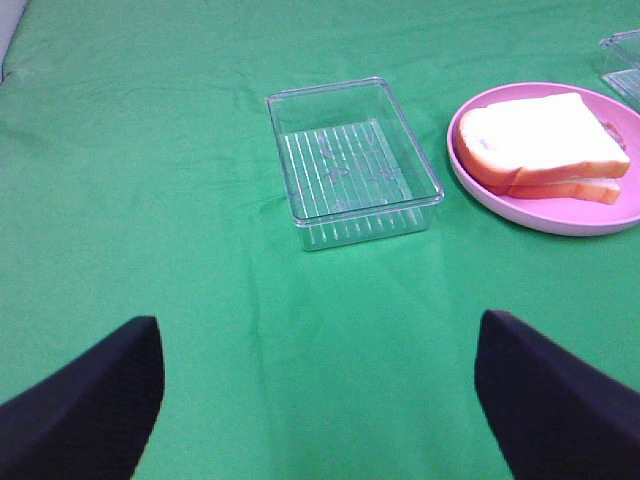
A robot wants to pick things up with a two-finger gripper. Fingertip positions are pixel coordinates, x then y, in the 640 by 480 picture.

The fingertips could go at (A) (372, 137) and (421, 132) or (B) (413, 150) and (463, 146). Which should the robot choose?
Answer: A

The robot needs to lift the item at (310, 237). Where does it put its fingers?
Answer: [[386, 158], [427, 154]]

